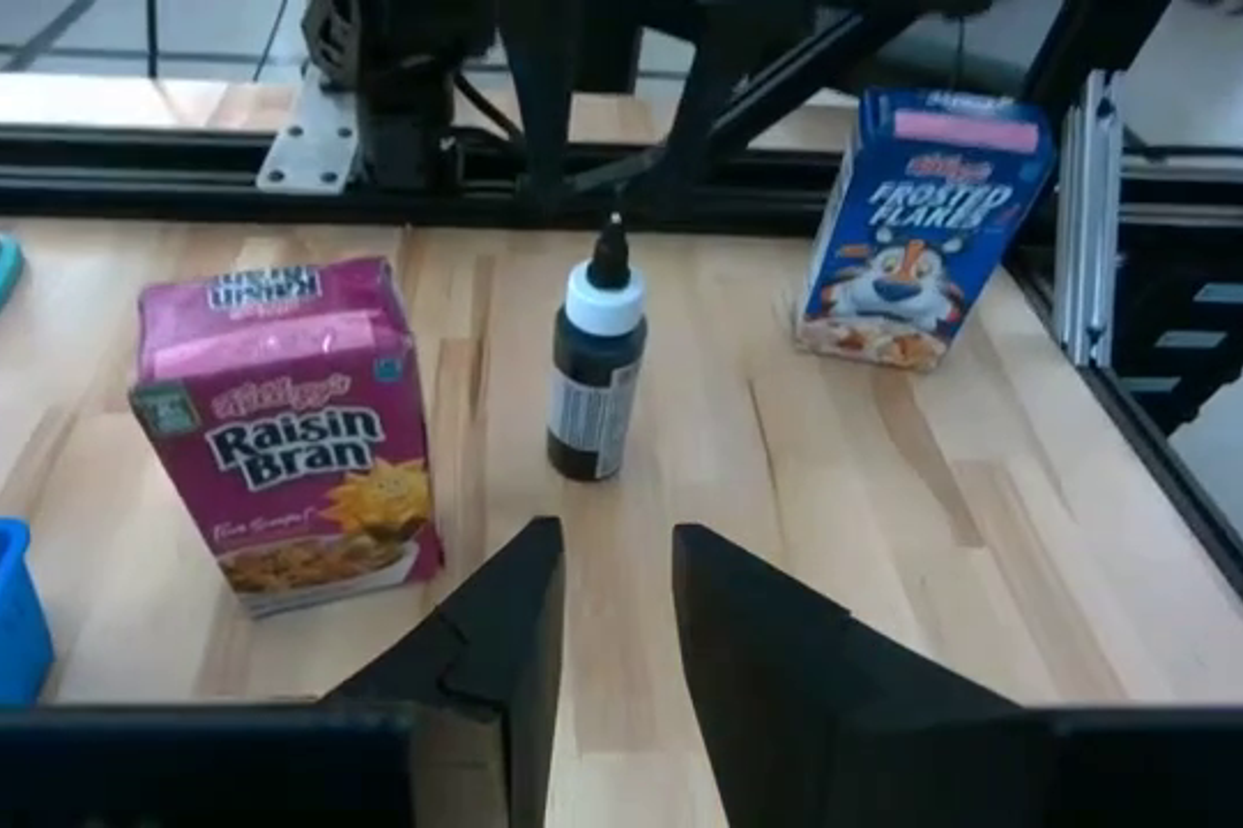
Toward which side of the frame must the Raisin Bran carton at (277, 394) be moved to get to the small bottle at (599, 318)? Say left or right.
right

Is the Raisin Bran carton at (277, 394) too wide for the robot's fingers, which open to 50 mm?
yes

Compared with 79 mm, is the small bottle wider?
no

